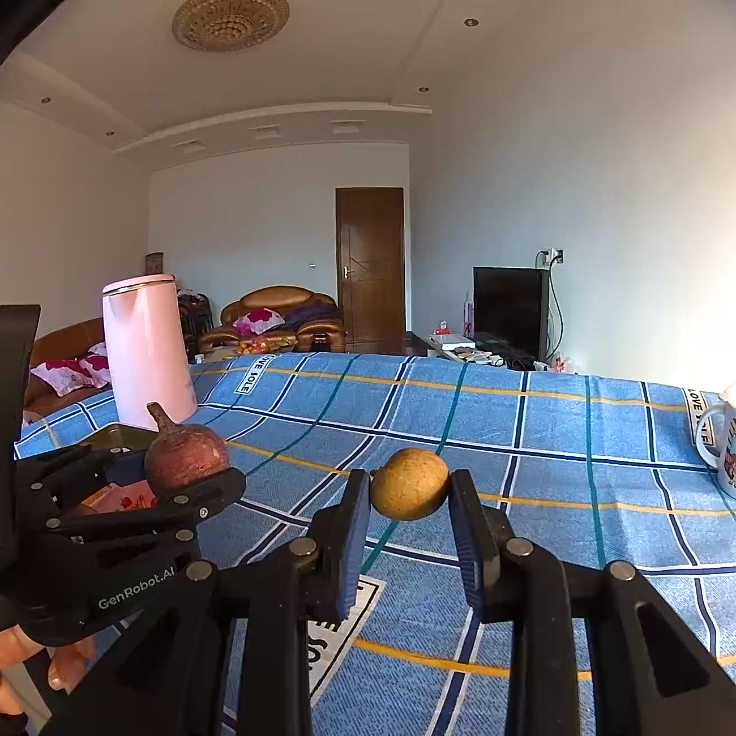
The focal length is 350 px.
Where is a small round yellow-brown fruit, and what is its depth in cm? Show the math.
Pixel: (410, 484)
Edges: (404, 520), (414, 448)
Size in the image = sqrt((414 - 404)**2 + (520 - 448)**2) = 73 px
Real size ~ 2.5 cm
Distance = focal length * real size / size in the image = 350 * 2.5 / 73 = 12.0 cm
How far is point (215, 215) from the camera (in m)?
3.54
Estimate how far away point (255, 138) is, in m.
3.11
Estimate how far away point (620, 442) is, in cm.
32.4
